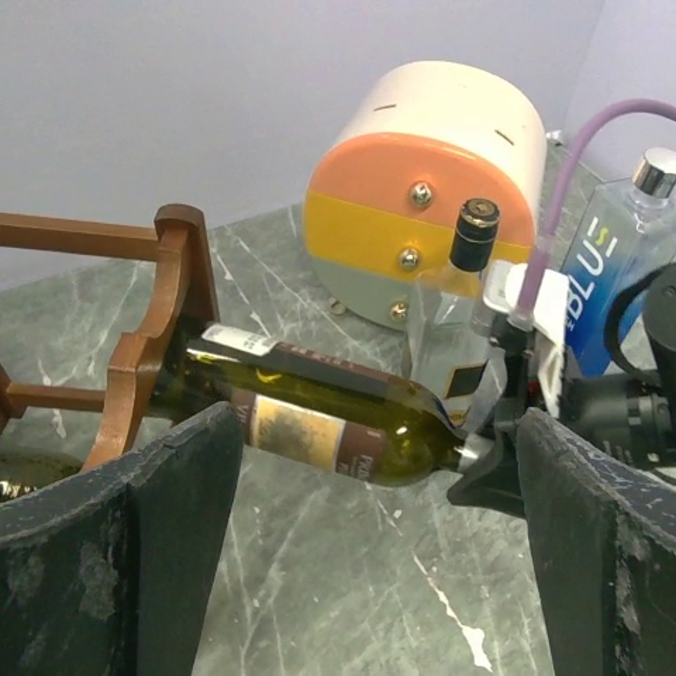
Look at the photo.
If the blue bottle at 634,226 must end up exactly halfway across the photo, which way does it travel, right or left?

left

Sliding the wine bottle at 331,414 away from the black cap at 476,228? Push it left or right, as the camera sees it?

left

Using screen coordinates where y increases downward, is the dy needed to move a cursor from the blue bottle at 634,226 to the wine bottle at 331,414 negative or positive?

positive

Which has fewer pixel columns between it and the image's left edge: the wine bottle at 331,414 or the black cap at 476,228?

the wine bottle

